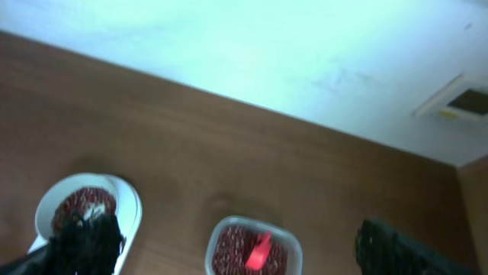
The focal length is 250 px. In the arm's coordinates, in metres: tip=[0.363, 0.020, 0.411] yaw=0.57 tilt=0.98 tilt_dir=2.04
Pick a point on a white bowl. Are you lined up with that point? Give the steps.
White bowl: at (77, 182)
Going straight down, the gripper lands at: (206, 273)
Gap right in the image ≈ -0.239 m
Gap up in the image ≈ 0.133 m
Image right, in the arm's axes = (cos(yaw), sin(yaw)) = (cos(0.57), sin(0.57)) = (0.842, 0.540)
Image up, in the arm's axes = (-sin(yaw), cos(yaw)) = (-0.540, 0.842)
Move = gap right × image right + gap up × image up = -0.239 × (0.842, 0.540) + 0.133 × (-0.540, 0.842) = (-0.273, -0.017) m
Target = tip + move = (0.363, 0.020) + (-0.273, -0.017) = (0.090, 0.003) m
Distance to move = √((-0.273)² + (-0.017)²) = 0.274 m
Lined up (within 0.02 m)? 0.274 ≥ 0.02, so no
